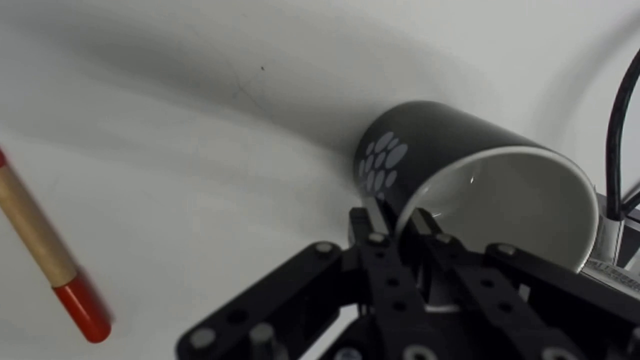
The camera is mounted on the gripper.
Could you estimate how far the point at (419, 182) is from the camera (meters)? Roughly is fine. About 0.14 meters.
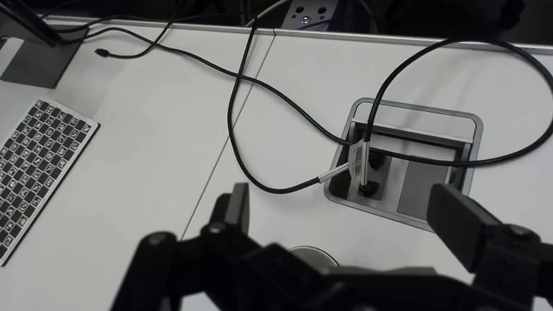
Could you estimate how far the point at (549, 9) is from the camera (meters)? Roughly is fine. About 1.13 meters.
